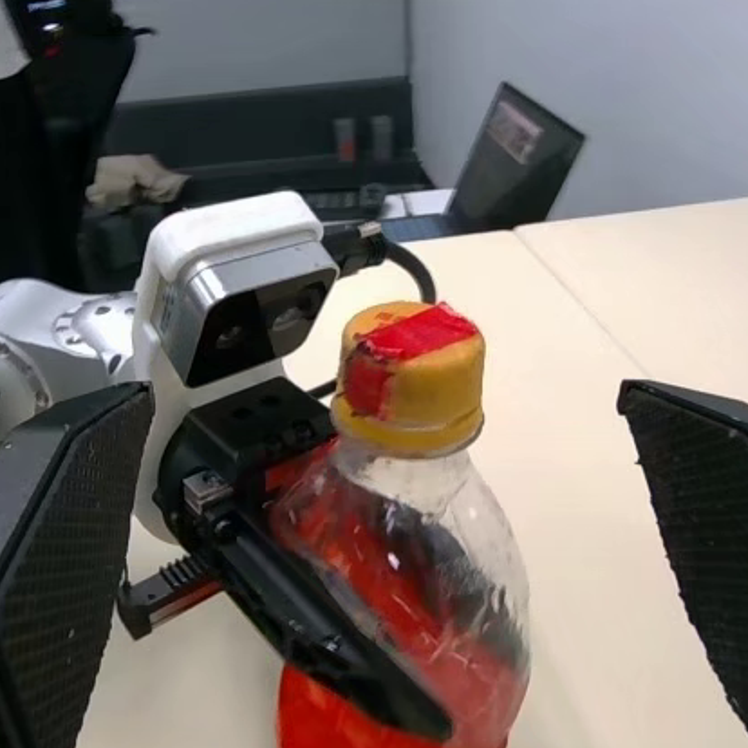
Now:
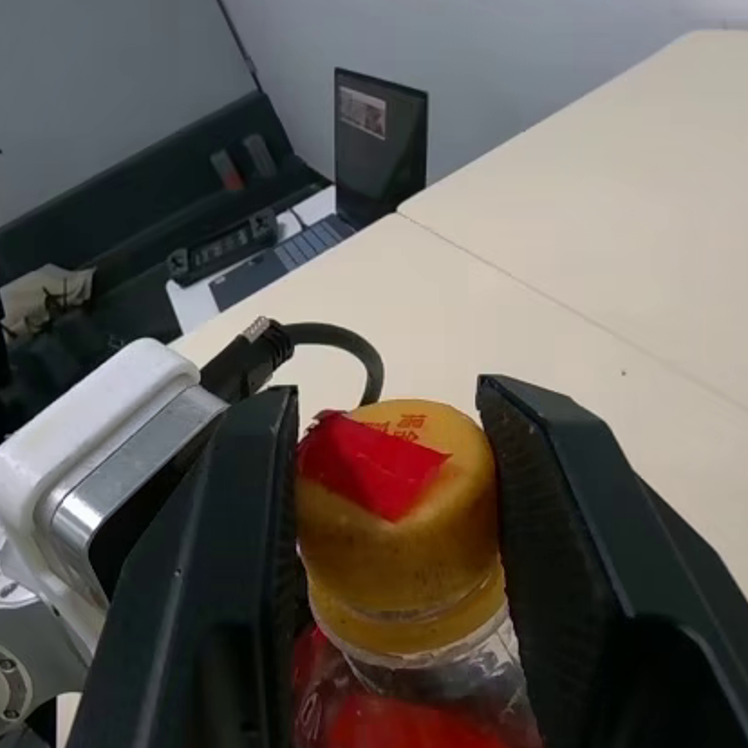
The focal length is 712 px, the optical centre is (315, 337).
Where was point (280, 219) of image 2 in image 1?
[389, 199]
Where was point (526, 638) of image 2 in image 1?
on the gripper
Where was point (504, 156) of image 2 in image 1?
[634, 222]
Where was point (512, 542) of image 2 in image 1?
on the gripper
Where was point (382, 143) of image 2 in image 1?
[517, 166]
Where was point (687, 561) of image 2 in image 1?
on the gripper
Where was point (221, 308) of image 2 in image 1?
hidden
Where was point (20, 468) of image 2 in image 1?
moved
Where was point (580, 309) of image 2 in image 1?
[659, 378]
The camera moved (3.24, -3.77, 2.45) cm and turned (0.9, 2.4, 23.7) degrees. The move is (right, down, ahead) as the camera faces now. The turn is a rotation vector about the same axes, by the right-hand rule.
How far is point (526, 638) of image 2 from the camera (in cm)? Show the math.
Match in image 1: it moves with the camera, so can't triangulate
Estimated depth: about 7.8 cm
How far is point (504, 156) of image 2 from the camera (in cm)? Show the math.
Match in image 1: (634, 222)
Lens distortion: small
Corrected for the turn = (634, 222) rotated by (-0.9, -2.4, -23.7) degrees = (530, 125)
Parallax in y = 125 - 156 = -31 px
Pixels from centre = 125 - 337 = -212 px
Depth = (focal length * move down - pixels from centre * move ahead) / parallax = (712 * (-3.77) - (-212) * 2.45) / (-31) = (-2684.24 - (-519.4)) / (-31) = -2164.84 / (-31) = 69.8 cm
